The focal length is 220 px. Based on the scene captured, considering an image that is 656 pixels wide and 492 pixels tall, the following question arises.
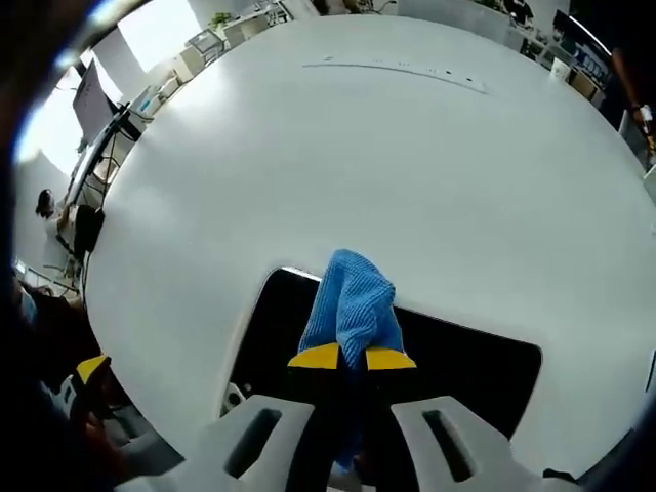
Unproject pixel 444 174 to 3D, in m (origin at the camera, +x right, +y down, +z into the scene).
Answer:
(0.096, -0.068, 0.173)

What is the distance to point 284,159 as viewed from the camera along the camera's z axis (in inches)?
7.72

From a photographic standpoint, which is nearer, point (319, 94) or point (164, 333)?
point (164, 333)

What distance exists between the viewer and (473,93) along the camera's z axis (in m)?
0.215

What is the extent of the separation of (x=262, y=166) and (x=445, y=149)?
18.6cm

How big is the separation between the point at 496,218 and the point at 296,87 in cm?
30.1

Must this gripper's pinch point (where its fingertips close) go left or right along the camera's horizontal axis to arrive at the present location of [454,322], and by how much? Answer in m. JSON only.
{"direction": "right", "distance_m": 0.072}

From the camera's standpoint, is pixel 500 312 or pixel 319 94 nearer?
pixel 500 312

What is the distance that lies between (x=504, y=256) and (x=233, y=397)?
0.256 meters

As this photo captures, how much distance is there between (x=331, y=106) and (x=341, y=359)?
0.839ft

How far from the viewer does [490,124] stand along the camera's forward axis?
192 millimetres

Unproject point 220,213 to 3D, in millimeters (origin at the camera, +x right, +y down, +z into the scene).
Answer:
(-115, -35, 186)

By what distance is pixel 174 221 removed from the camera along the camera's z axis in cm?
19.3

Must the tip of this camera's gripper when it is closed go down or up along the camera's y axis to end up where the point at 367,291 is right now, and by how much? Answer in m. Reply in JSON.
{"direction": "up", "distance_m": 0.035}

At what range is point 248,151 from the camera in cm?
20.8

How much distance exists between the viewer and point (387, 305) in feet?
0.325

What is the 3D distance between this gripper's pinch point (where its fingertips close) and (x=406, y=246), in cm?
7.5

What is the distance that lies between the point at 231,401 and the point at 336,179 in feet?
0.698

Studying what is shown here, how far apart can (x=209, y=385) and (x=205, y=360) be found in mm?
25

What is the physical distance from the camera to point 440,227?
0.159 m

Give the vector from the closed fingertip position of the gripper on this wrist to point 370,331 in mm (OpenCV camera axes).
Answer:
(3, -17, -34)

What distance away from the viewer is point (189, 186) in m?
0.206

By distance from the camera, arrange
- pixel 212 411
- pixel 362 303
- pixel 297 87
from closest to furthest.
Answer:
pixel 362 303 < pixel 212 411 < pixel 297 87

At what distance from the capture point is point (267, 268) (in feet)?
0.537

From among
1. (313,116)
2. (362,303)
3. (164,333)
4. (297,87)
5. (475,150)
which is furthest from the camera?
(297,87)

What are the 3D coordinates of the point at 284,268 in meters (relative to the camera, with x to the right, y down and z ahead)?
(-0.042, 0.014, 0.160)

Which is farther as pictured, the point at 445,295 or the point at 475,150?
the point at 475,150
